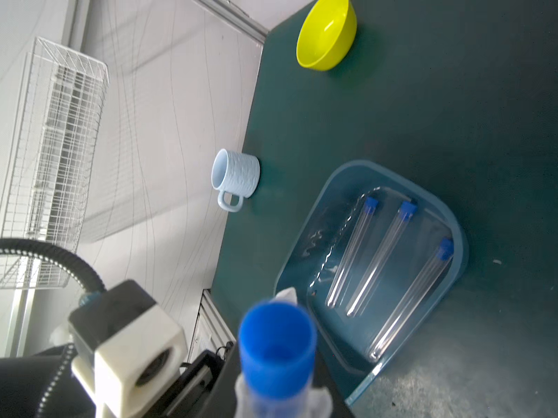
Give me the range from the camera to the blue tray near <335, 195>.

around 0.319 m

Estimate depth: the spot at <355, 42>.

around 0.391 m

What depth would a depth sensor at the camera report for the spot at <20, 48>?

around 0.410 m

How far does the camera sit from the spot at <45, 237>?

around 0.458 m

